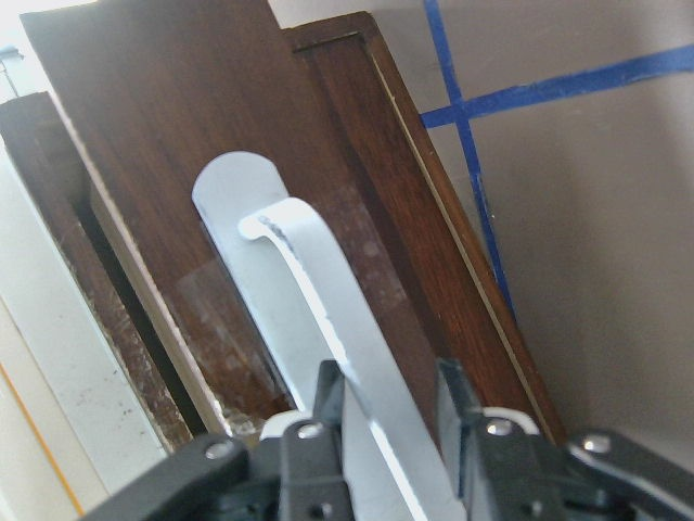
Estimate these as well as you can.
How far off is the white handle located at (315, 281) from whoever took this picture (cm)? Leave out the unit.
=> 13.7
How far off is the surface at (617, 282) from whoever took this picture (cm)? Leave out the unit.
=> 24.6
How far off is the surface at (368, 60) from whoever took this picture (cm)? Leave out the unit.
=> 29.5
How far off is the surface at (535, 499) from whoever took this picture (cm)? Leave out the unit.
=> 7.9
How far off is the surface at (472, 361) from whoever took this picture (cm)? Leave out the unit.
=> 29.8
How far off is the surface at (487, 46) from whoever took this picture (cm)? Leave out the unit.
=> 24.6
